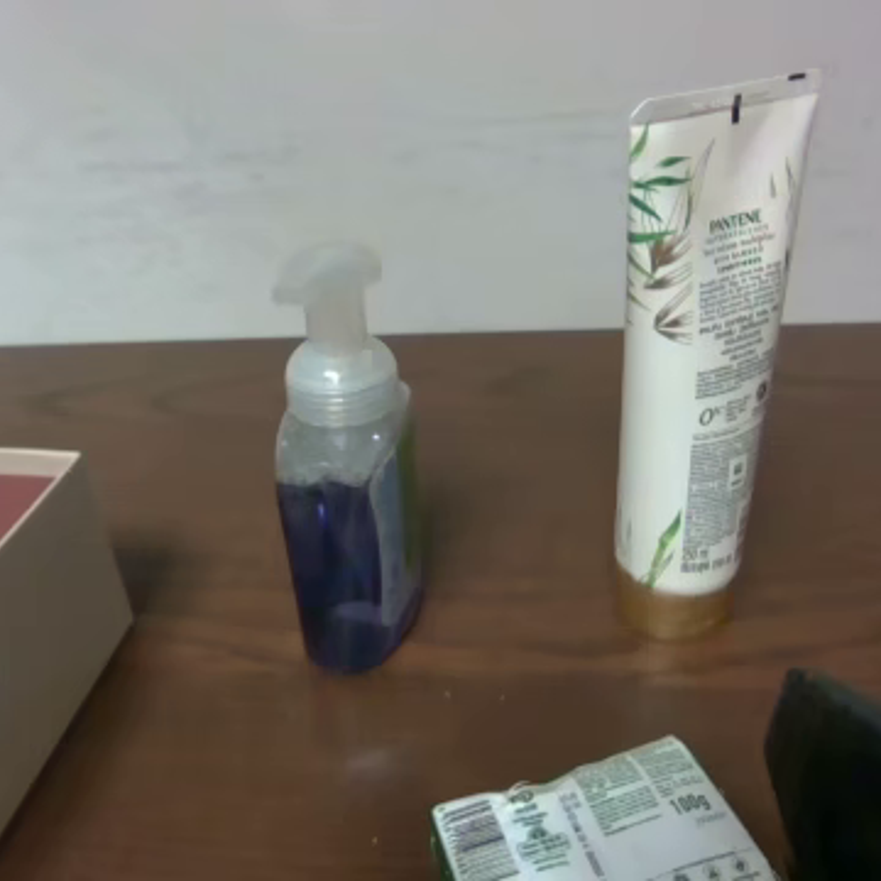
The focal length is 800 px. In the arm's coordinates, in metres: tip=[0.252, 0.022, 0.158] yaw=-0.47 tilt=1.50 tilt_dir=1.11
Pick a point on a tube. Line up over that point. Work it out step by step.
Tube: at (720, 135)
Going straight down, the gripper lands: below the image
Error right in the image: about 0.109 m
Error up in the image: about 0.190 m
Image right, in the arm's axes = (cos(yaw), sin(yaw)) = (cos(-0.47), sin(-0.47)) = (0.892, -0.453)
Image up, in the arm's axes = (-sin(yaw), cos(yaw)) = (0.453, 0.892)
Move = error right * image right + error up * image up = 0.109 * (0.892, -0.453) + 0.190 * (0.453, 0.892) = (0.183, 0.120) m
Target = tip + move = (0.252, 0.022) + (0.183, 0.120) = (0.435, 0.142) m
Distance to move = sqrt(0.183^2 + 0.120^2) = 0.219 m
Lined up before moving (within 0.02 m)? 0.219 >= 0.02, so no
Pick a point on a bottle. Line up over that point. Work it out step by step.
Bottle: at (346, 431)
Going straight down, the gripper lands: below the image
Error right in the image: about -0.018 m
Error up in the image: about 0.184 m
Image right, in the arm's axes = (cos(yaw), sin(yaw)) = (cos(-0.47), sin(-0.47)) = (0.892, -0.453)
Image up, in the arm's axes = (-sin(yaw), cos(yaw)) = (0.453, 0.892)
Move = error right * image right + error up * image up = -0.018 * (0.892, -0.453) + 0.184 * (0.453, 0.892) = (0.067, 0.172) m
Target = tip + move = (0.252, 0.022) + (0.067, 0.172) = (0.319, 0.194) m
Distance to move = sqrt(0.067^2 + 0.172^2) = 0.185 m
Lined up before moving (within 0.02 m)? 0.185 >= 0.02, so no
